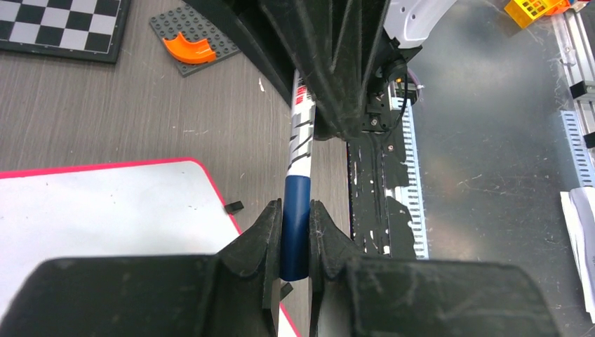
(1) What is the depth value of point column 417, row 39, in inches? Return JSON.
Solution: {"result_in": 16.1}
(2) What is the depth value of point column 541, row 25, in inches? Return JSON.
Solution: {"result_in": 27.1}
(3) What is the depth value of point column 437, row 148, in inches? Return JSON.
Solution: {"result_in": 22.0}
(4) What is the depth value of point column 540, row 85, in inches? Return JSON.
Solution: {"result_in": 25.2}
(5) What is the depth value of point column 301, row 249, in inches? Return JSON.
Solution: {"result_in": 4.7}
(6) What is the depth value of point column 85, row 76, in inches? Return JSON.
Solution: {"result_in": 19.3}
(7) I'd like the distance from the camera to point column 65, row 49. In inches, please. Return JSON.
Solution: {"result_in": 18.9}
